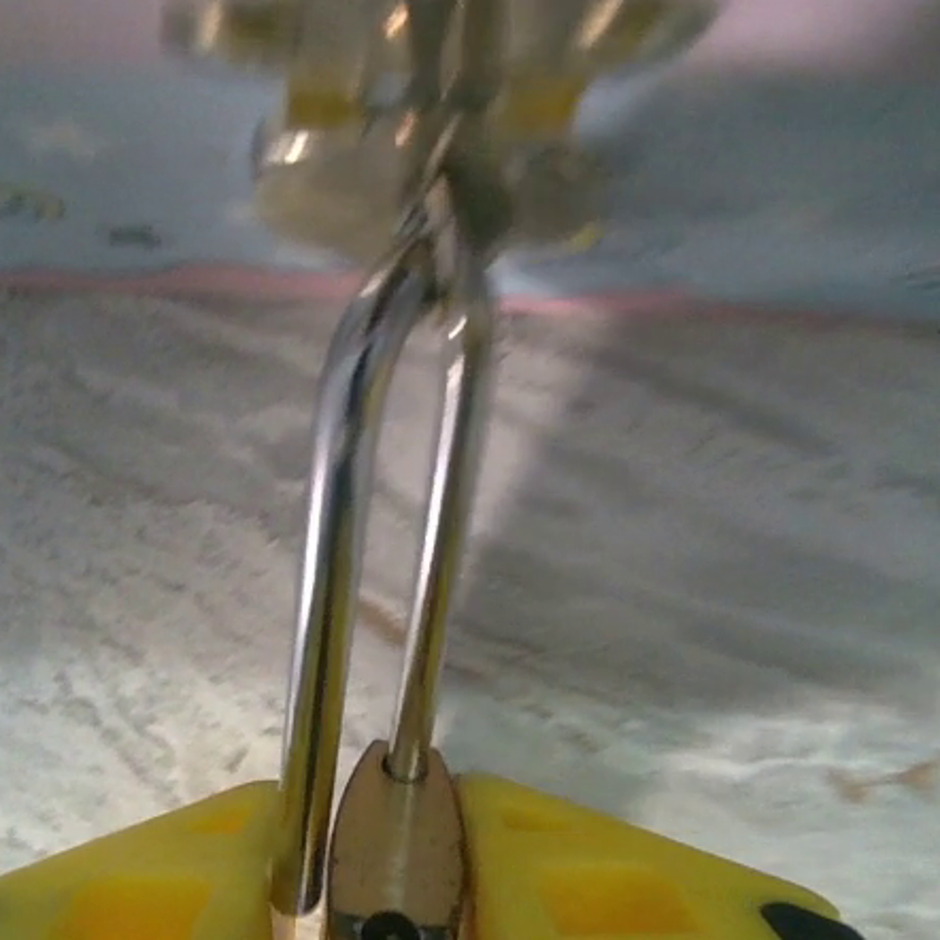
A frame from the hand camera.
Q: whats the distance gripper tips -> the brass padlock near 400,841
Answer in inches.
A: It measures 0.5 in.
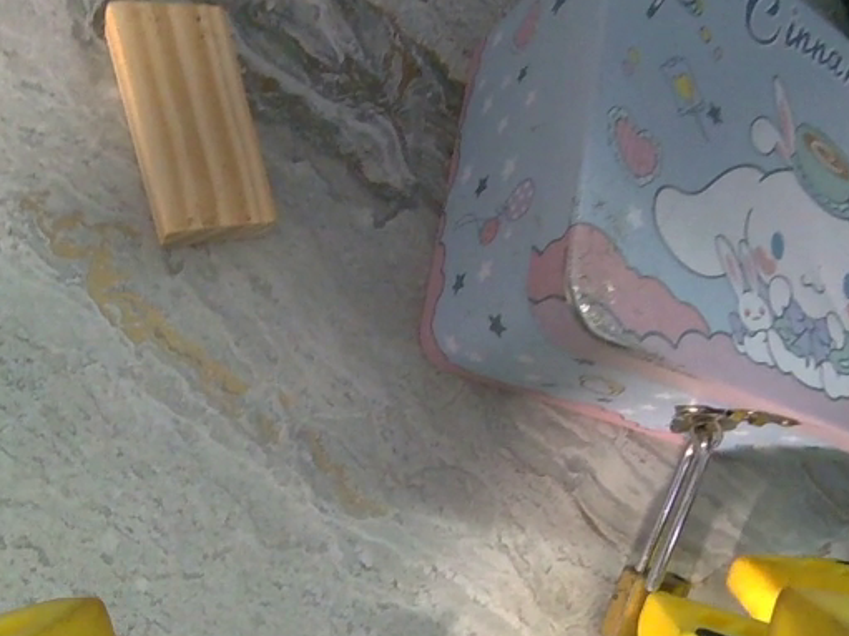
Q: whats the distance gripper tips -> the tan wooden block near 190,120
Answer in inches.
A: It measures 5.5 in.
